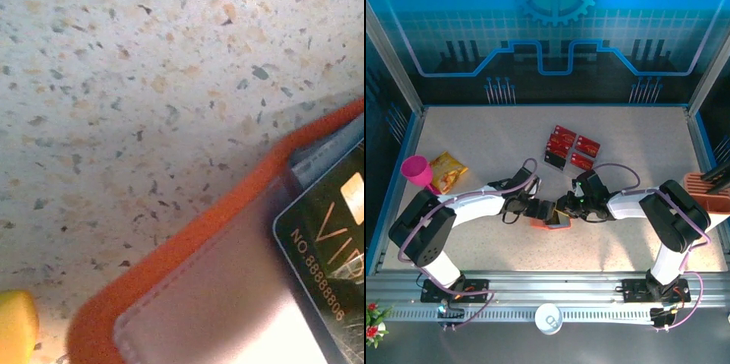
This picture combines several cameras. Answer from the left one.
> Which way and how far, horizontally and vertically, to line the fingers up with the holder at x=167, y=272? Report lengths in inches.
left 0.6 inches; up 0.2 inches
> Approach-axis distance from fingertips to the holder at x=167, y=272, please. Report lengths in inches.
about 0.4 inches
